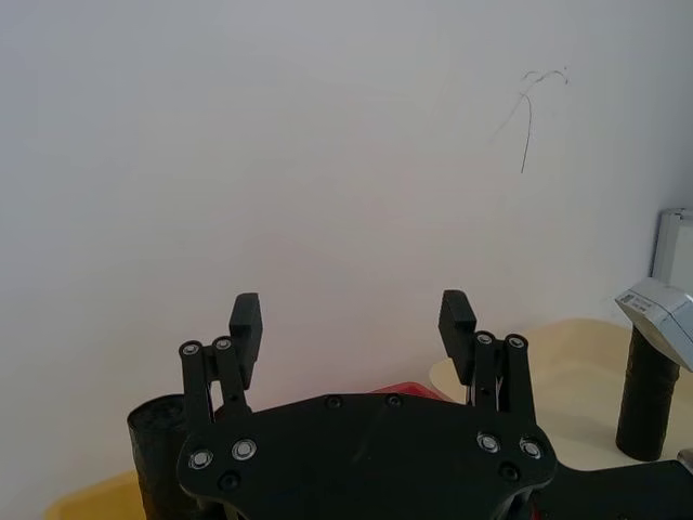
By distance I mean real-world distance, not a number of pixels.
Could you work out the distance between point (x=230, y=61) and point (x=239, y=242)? About 17.4 centimeters.
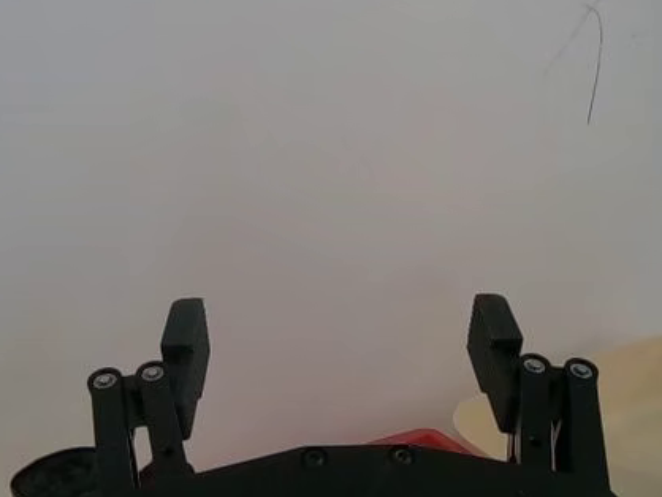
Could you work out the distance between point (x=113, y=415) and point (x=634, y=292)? About 68.9 centimeters.
